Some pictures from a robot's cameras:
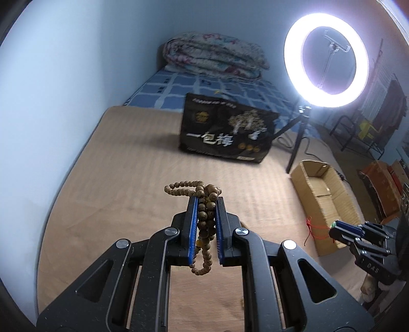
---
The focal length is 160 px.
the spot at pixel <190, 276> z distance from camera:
0.21 metres
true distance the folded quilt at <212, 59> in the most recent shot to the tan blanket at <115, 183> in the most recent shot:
0.97 metres
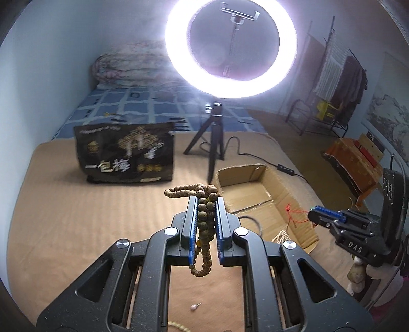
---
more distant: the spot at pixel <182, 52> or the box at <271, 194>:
the box at <271, 194>
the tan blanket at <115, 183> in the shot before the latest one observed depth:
0.29 metres
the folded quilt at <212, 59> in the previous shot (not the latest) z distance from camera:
0.89 metres
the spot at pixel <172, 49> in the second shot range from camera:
0.22 metres
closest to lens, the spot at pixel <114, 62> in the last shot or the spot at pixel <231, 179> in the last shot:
the spot at pixel <231, 179> in the last shot
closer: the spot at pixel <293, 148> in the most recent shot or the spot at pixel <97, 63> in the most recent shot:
the spot at pixel <97, 63> in the most recent shot
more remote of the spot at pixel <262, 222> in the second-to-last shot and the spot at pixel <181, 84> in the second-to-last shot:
the spot at pixel <181, 84> in the second-to-last shot
